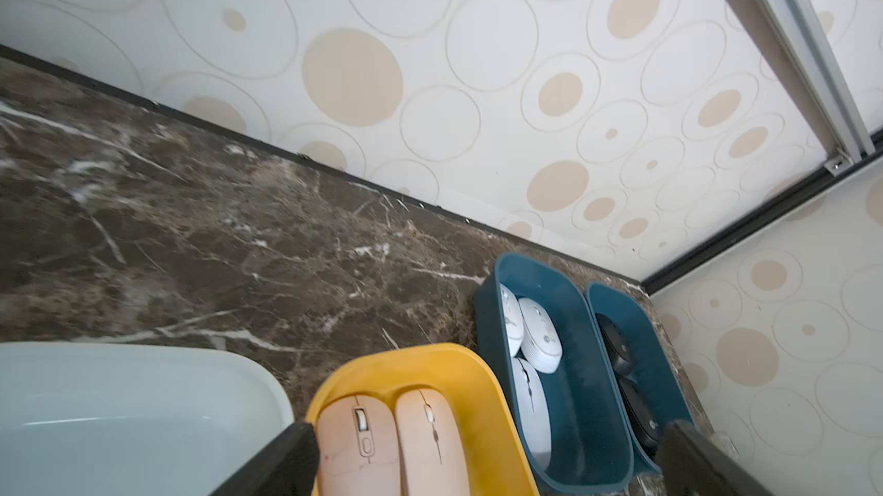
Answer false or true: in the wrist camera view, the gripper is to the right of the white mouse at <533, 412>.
False.

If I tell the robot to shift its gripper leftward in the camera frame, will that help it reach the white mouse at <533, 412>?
No.

